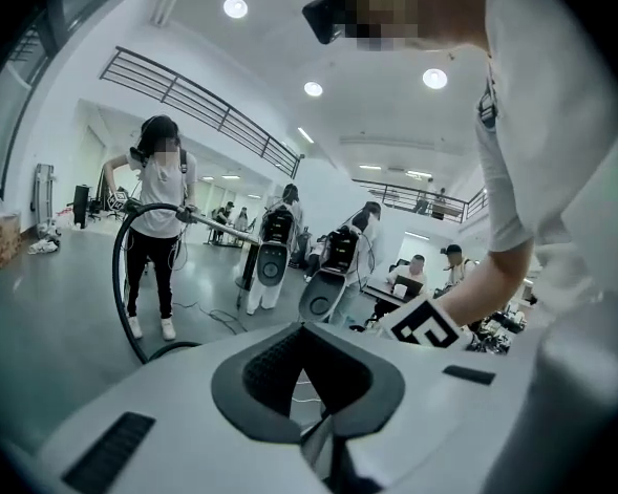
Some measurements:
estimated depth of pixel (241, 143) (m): 4.15
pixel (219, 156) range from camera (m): 3.88
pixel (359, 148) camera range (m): 7.92
